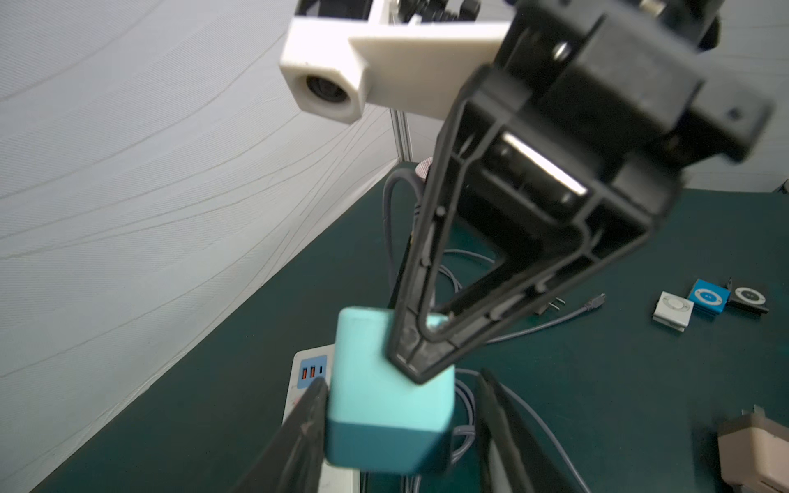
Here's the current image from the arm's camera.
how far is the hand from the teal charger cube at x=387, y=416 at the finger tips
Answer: 0.012 meters
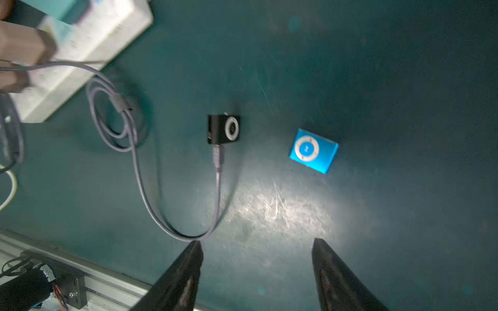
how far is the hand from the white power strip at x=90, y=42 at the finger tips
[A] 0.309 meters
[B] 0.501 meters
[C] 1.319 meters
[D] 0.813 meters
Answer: [A]
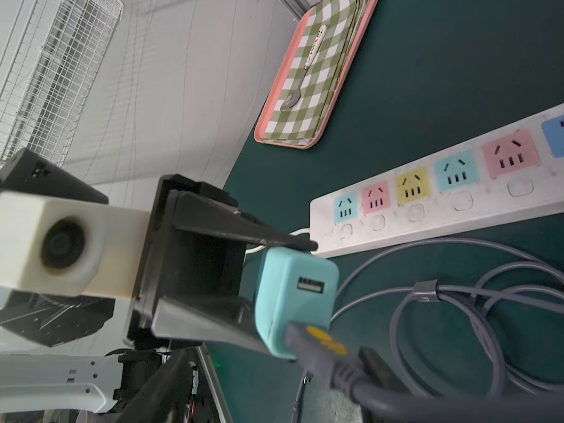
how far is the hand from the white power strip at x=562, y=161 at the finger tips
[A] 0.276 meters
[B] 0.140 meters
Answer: [A]
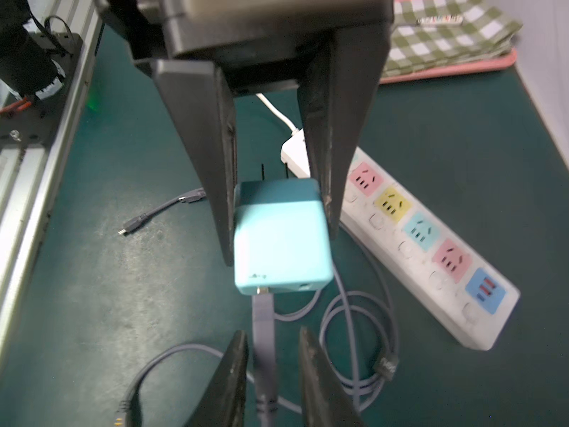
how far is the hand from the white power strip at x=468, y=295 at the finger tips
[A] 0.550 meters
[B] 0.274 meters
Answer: [B]
